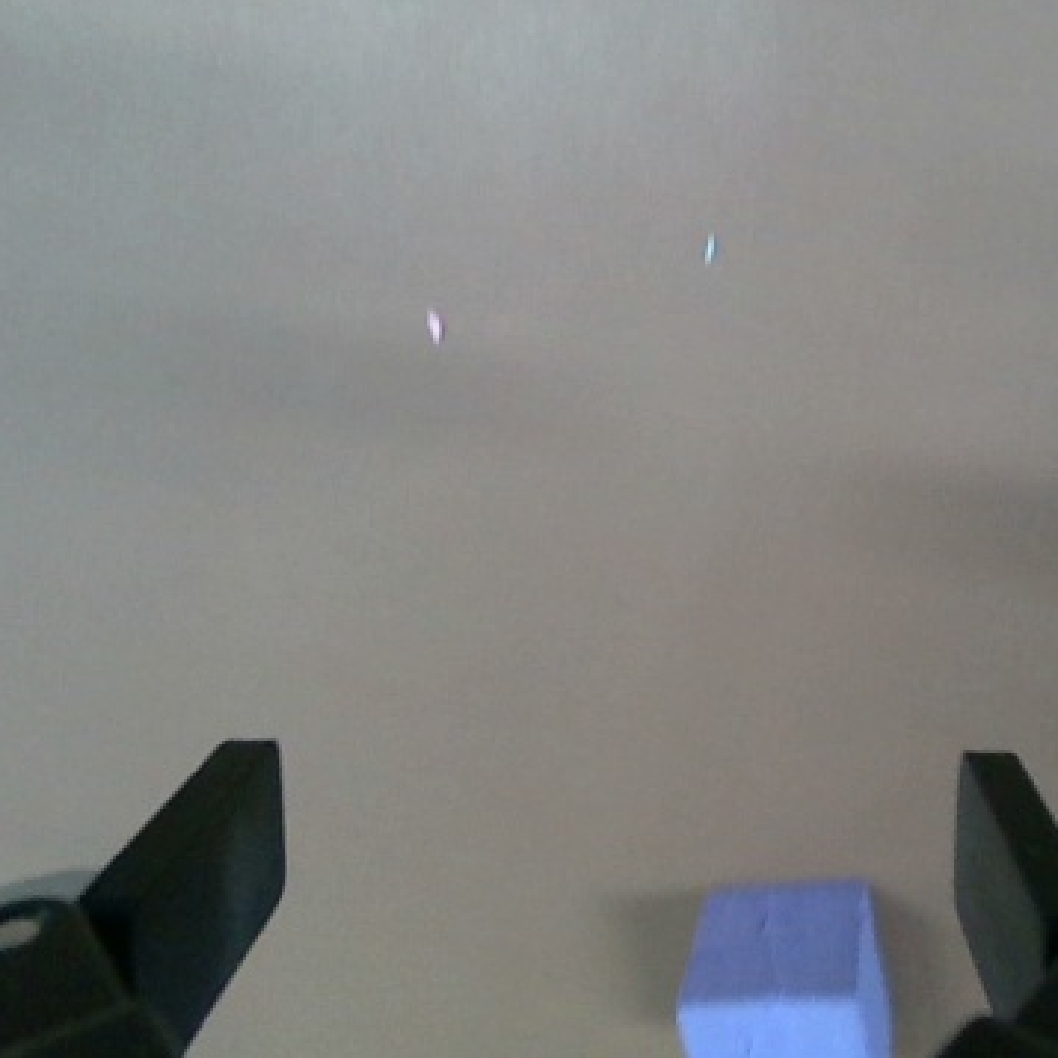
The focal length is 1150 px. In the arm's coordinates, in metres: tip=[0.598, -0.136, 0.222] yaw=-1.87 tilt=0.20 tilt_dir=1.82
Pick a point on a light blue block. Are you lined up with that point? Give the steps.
Light blue block: at (786, 991)
Going straight down, the gripper lands at: (777, 433)
Offset right in the image ≈ 0.007 m
Offset up in the image ≈ -0.174 m
Image right, in the arm's axes = (cos(yaw), sin(yaw)) = (cos(-1.87), sin(-1.87)) = (-0.295, -0.956)
Image up, in the arm's axes = (-sin(yaw), cos(yaw)) = (0.956, -0.295)
Move = offset right · image right + offset up · image up = 0.007 · (-0.295, -0.956) + (-0.174) · (0.956, -0.295) = (-0.168, 0.045) m
Goal = tip + move = (0.598, -0.136) + (-0.168, 0.045) = (0.430, -0.091) m
Distance to move = √((-0.168)² + 0.045²) = 0.174 m
Lined up (within 0.02 m)? 0.174 ≥ 0.02, so no
